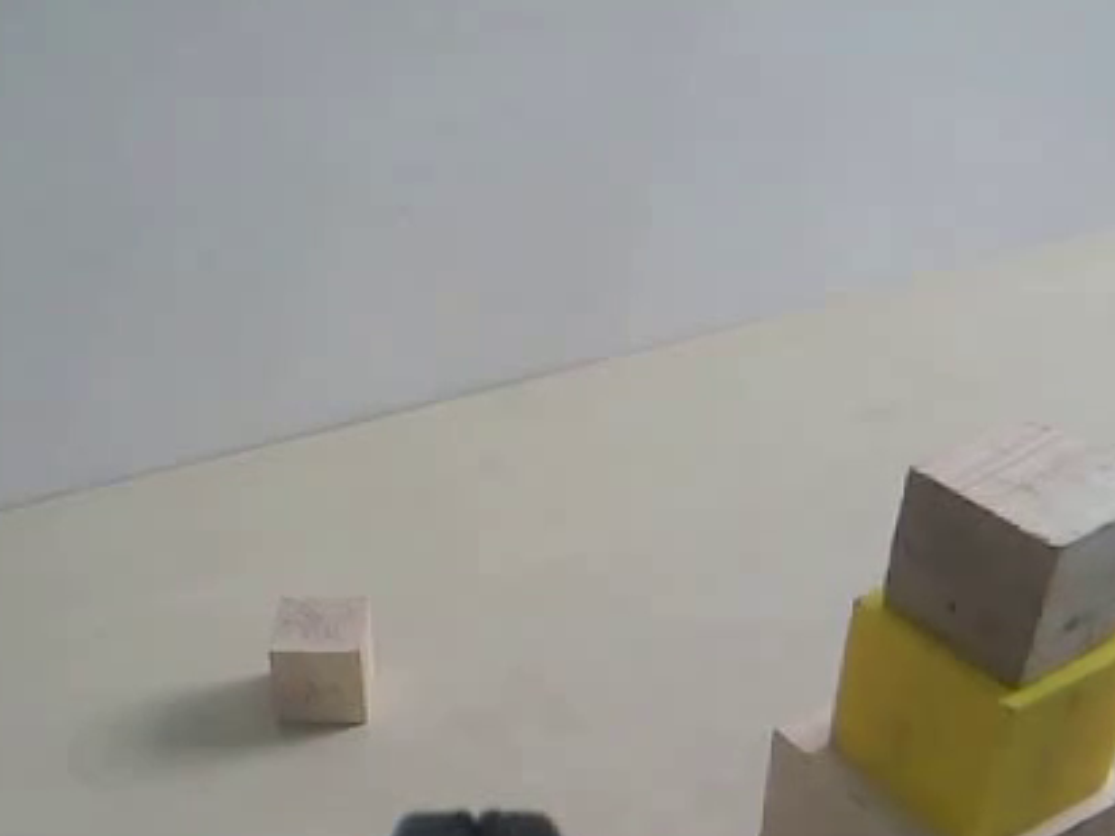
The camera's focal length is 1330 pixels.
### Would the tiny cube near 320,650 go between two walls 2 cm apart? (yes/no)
no

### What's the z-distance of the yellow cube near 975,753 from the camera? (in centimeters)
37.9 cm

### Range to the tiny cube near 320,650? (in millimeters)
551 mm

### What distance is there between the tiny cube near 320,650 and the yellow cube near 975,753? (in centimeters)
26.8 cm

